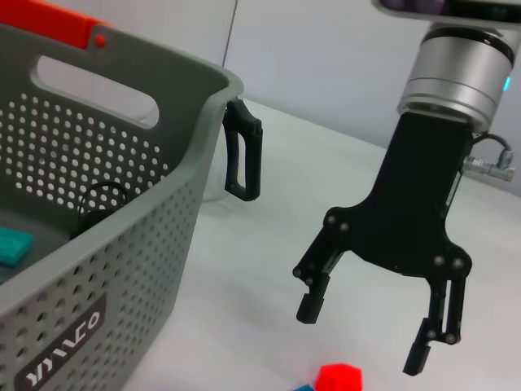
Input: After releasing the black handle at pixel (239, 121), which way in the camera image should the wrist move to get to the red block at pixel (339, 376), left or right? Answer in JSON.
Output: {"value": "right"}
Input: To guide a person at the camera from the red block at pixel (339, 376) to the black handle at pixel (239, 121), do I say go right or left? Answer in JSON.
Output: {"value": "left"}
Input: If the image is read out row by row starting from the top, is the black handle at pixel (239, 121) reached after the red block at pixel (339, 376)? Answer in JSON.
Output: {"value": "no"}
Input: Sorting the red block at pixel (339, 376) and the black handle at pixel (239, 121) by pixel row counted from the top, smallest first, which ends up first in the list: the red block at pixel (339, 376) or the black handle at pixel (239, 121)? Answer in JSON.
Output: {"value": "the black handle"}
